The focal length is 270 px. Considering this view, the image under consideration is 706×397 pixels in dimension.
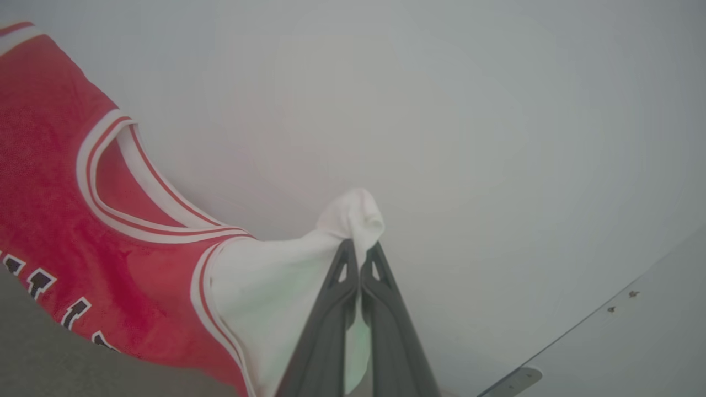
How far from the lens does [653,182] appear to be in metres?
0.280

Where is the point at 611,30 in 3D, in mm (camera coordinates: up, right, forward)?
(147, 229, 226)

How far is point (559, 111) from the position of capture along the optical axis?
27.0cm

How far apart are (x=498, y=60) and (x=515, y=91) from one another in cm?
3.7

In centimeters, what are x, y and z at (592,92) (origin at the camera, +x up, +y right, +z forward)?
(10.0, 23.0, 25.1)

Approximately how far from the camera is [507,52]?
25.7cm

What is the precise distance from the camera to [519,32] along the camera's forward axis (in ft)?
0.799

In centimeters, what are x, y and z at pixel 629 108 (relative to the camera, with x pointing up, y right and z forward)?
(8.5, 26.7, 24.9)

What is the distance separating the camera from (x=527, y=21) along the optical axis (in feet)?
0.780

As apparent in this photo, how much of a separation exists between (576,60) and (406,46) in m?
0.162

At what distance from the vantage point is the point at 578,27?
231 mm

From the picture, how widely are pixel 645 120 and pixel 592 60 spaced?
0.275 ft

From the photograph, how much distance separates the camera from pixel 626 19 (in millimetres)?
220

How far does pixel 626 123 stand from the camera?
0.842ft

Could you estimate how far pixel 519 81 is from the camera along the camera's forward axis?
268mm

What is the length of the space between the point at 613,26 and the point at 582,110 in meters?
0.075
